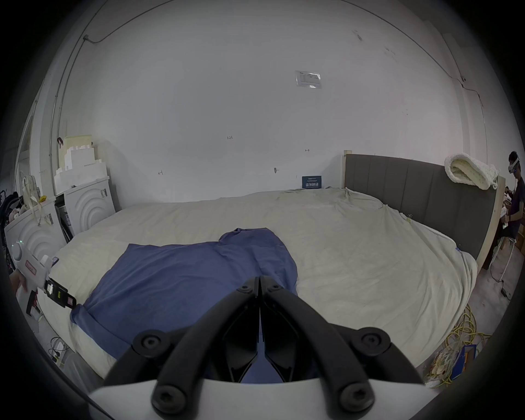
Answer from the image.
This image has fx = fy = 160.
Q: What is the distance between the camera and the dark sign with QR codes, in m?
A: 1.270
